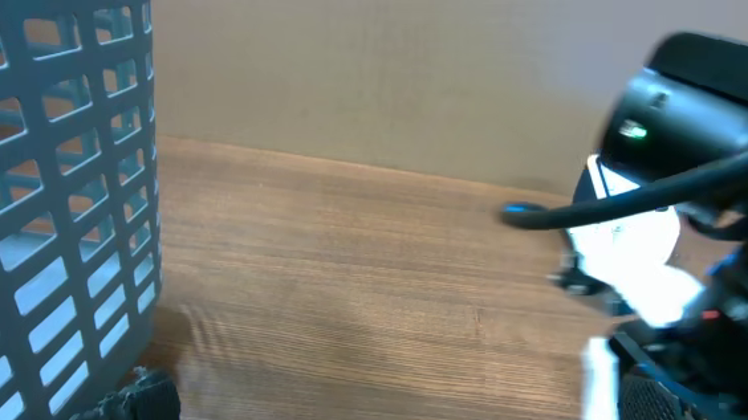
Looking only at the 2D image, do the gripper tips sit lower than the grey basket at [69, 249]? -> Yep.
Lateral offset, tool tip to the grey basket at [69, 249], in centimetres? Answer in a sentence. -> Taken left-right from the claw, the grey basket at [69, 249] is located 14.6 cm left.
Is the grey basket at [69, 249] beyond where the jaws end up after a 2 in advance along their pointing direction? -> yep
